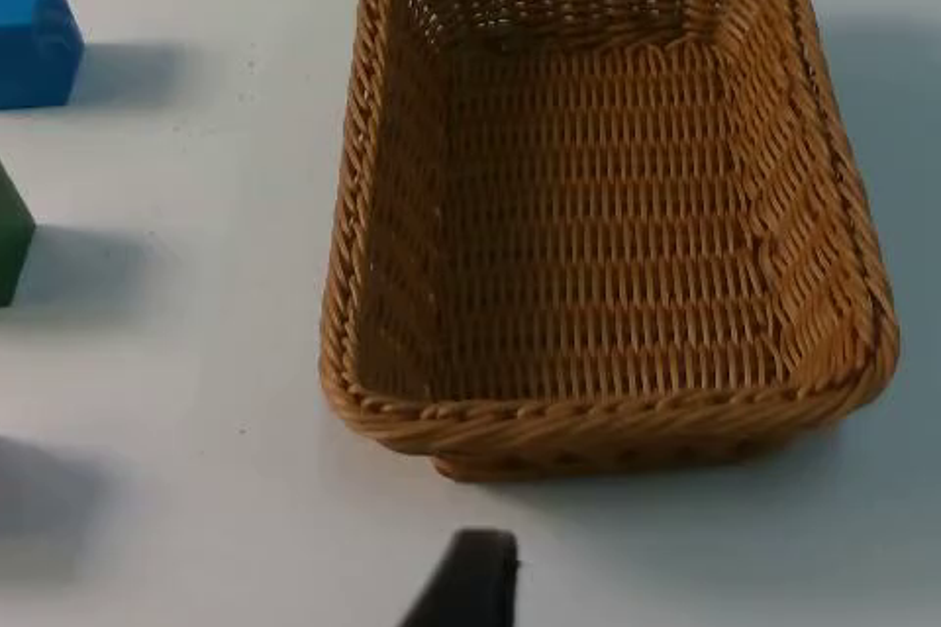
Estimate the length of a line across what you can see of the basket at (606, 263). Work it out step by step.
Real size ≈ 19.9 cm
Opposite edges: (337, 206), (858, 182)
Size in pixels = √((858 - 337)² + (206 - 182)²) = 522 px
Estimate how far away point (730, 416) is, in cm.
39.4
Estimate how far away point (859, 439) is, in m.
0.458
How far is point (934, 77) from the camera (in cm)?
59.1
